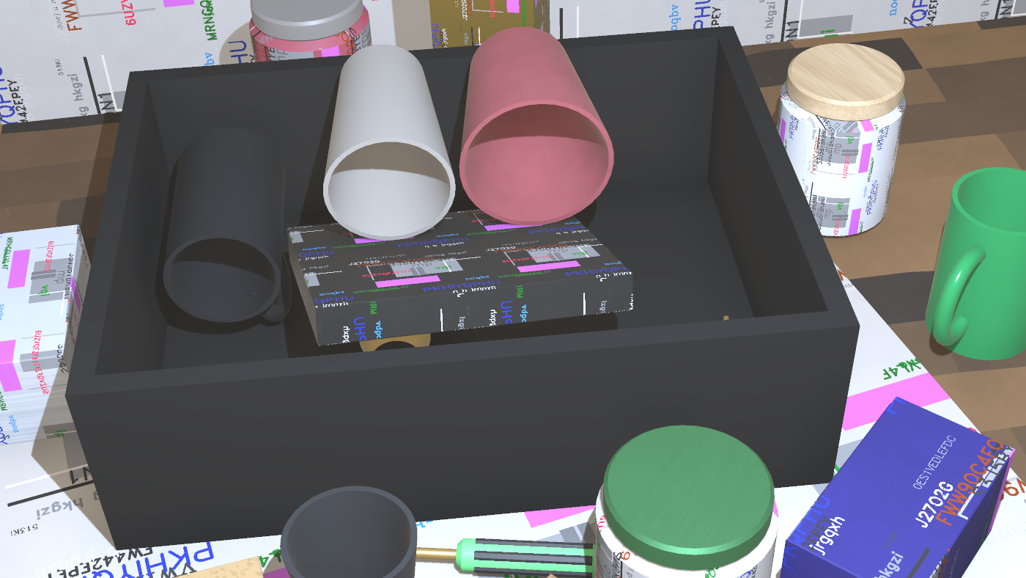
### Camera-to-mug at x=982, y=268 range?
82.8 centimeters

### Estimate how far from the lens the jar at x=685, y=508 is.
65.4 centimeters

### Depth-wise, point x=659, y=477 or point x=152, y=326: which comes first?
point x=659, y=477

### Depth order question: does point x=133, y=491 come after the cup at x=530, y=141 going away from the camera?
no

